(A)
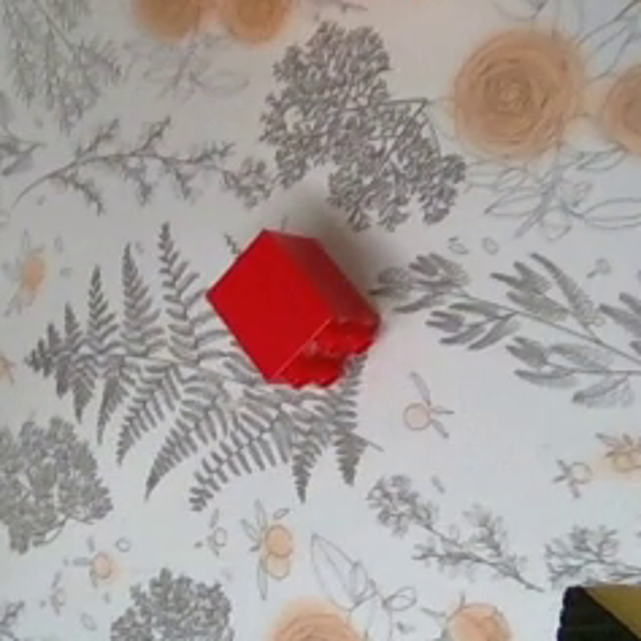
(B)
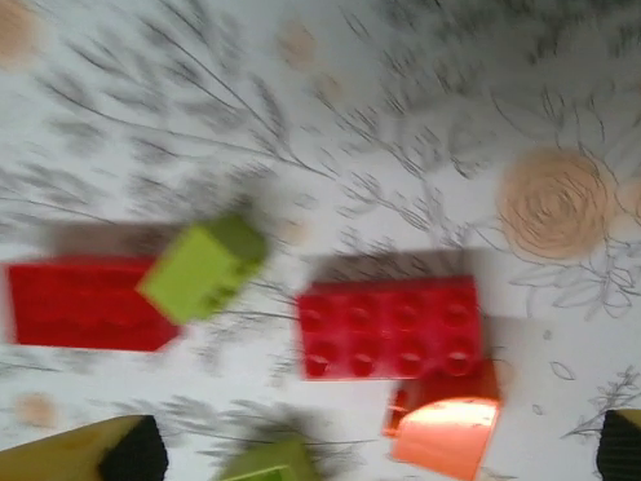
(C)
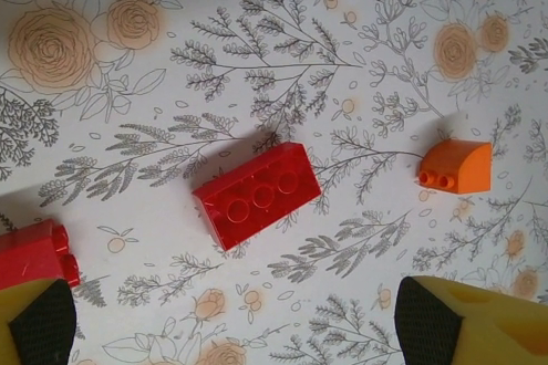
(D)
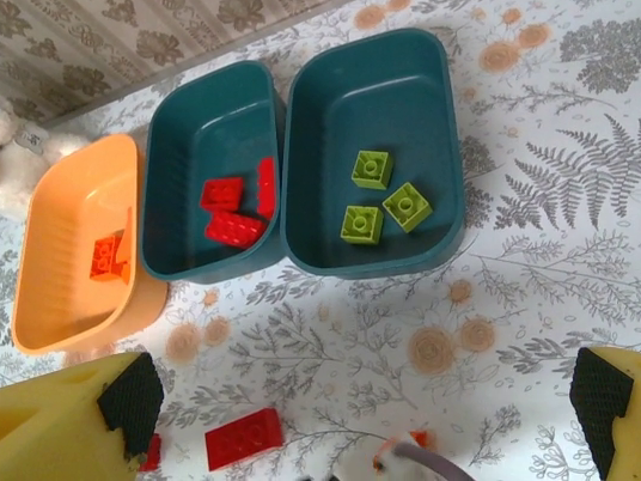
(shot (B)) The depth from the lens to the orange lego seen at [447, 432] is 162 millimetres.
